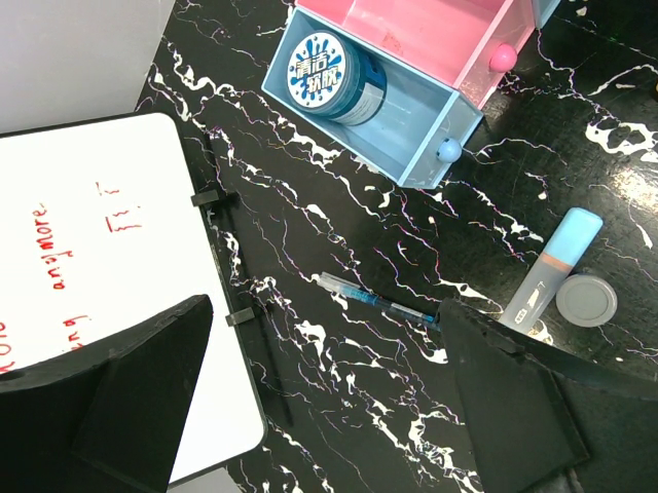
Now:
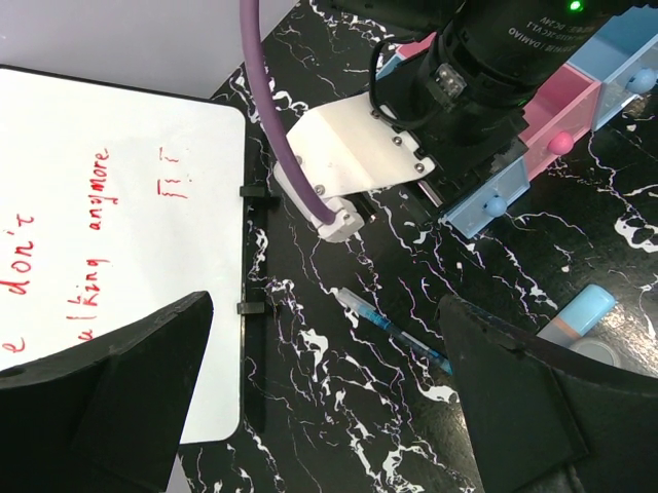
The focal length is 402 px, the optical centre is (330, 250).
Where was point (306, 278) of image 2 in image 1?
[285, 271]
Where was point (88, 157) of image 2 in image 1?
[27, 218]
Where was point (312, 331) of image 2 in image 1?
[306, 322]
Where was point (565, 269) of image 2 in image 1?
[543, 196]
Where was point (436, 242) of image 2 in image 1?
[402, 201]
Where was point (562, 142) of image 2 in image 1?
[504, 57]
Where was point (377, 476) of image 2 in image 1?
[406, 446]
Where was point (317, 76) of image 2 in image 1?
[232, 50]
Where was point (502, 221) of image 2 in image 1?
[463, 160]
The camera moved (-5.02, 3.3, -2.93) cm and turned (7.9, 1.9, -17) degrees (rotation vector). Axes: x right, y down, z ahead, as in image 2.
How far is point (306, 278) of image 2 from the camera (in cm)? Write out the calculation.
In image 1: (285, 271)
Lens distortion: small
Corrected for the turn = (285, 271) rotated by (-7.9, -1.9, 17) degrees = (258, 310)
Disparity in x = 258 - 306 = -48 px
Pixels from centre = 258 - 330 = -72 px
Depth = (focal length * move right - pixels from centre * move ahead) / disparity = (402 * (-5.02) - (-72) * (-2.93)) / (-48) = (-2018.04 - 210.96) / (-48) = -2229 / (-48) = 46.4 cm
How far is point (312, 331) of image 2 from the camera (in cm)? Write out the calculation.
In image 1: (306, 322)
Lens distortion: small
Corrected for the turn = (306, 322) rotated by (-7.9, -1.9, 17) degrees = (263, 368)
Disparity in x = 263 - 312 = -49 px
Pixels from centre = 263 - 330 = -67 px
Depth = (focal length * move right - pixels from centre * move ahead) / disparity = (402 * (-5.02) - (-67) * (-2.93)) / (-49) = (-2018.04 - 196.31) / (-49) = -2214.35 / (-49) = 45.2 cm
